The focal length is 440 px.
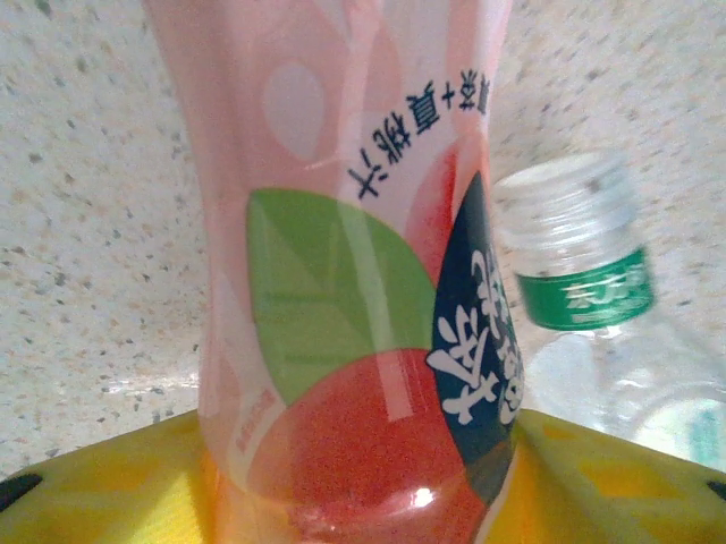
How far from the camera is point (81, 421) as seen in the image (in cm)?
14.0

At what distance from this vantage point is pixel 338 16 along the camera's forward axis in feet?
0.203

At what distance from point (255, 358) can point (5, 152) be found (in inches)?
4.41

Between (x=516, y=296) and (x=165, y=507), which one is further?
(x=516, y=296)

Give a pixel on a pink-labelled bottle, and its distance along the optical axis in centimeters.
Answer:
[342, 285], 6.1 centimeters

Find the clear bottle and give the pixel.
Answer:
(590, 341)

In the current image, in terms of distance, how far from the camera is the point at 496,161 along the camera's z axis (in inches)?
6.29

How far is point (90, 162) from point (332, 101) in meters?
0.100

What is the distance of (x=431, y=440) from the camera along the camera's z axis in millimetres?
64

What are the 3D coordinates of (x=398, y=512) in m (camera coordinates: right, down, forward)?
(0.005, 0.034, 0.062)

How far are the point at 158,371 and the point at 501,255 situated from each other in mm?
126

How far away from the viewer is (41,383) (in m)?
0.135

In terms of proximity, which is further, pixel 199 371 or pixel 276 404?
pixel 199 371

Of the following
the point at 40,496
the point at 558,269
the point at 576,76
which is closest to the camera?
the point at 40,496

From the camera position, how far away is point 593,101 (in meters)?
0.165

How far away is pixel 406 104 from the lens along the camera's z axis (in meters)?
0.064

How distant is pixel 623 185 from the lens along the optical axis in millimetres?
122

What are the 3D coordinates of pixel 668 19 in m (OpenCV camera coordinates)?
(0.117, -0.096, 0.167)
